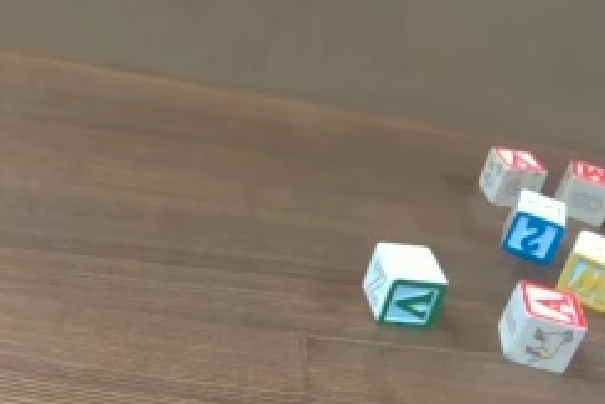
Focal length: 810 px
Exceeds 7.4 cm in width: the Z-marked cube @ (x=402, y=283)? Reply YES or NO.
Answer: NO.
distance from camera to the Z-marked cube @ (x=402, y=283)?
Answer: Approx. 39.3 cm.
